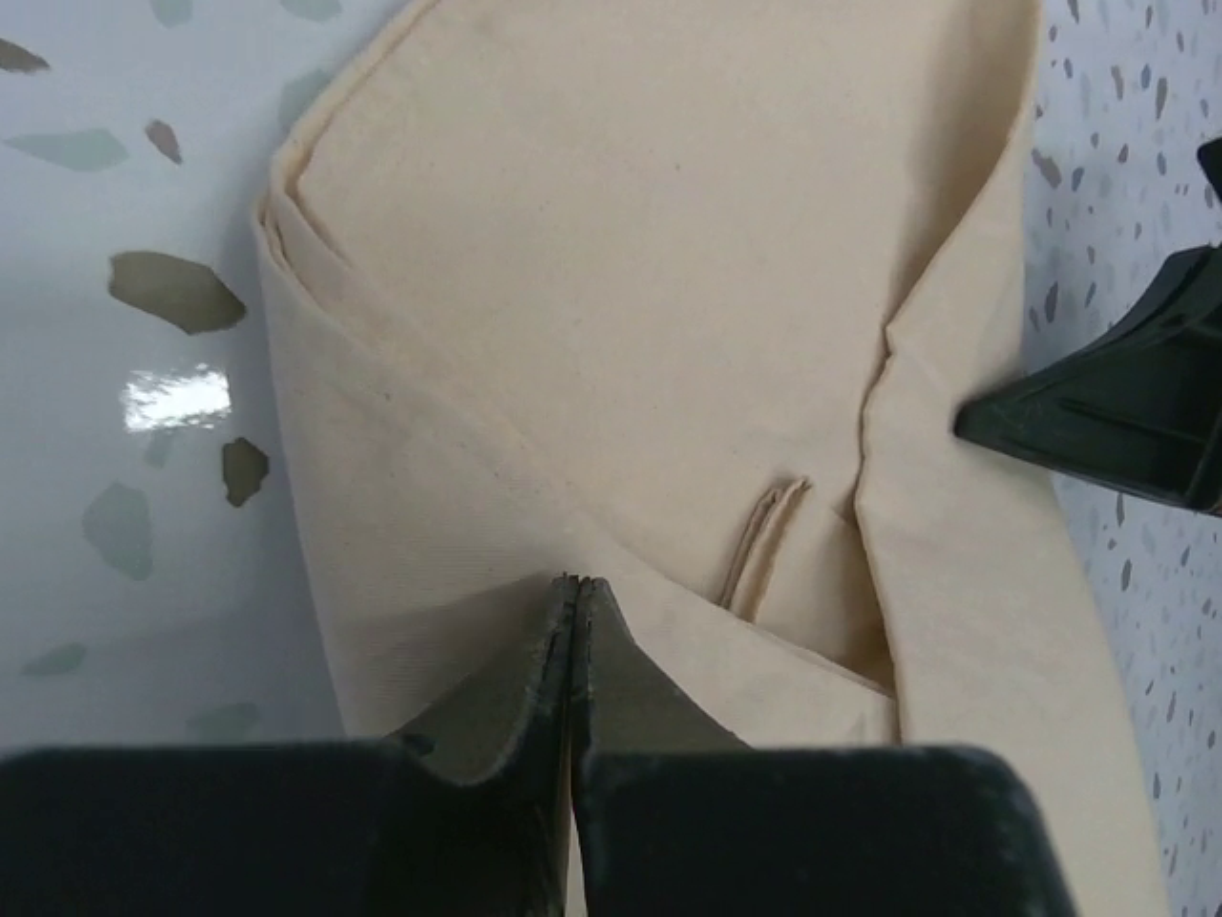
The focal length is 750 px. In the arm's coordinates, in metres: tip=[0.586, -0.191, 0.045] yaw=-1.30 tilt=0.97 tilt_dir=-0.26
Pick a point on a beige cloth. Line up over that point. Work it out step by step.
Beige cloth: at (592, 249)
Spot straight below the gripper: (530, 571)
Gap right in the picture ≈ 0.022 m
Gap up in the picture ≈ 0.075 m
Picture right, in the arm's axes = (cos(yaw), sin(yaw)) = (cos(-1.30), sin(-1.30)) = (0.267, -0.964)
Picture up, in the arm's axes = (-sin(yaw), cos(yaw)) = (0.964, 0.267)
Move = gap right · picture right + gap up · picture up = 0.022 · (0.267, -0.964) + 0.075 · (0.964, 0.267) = (0.078, -0.001) m
Goal = tip + move = (0.586, -0.191) + (0.078, -0.001) = (0.664, -0.192) m
Length of the move = √(0.078² + (-0.001)²) = 0.078 m
Lined up to begin with (within 0.02 m)? 0.078 ≥ 0.02, so no
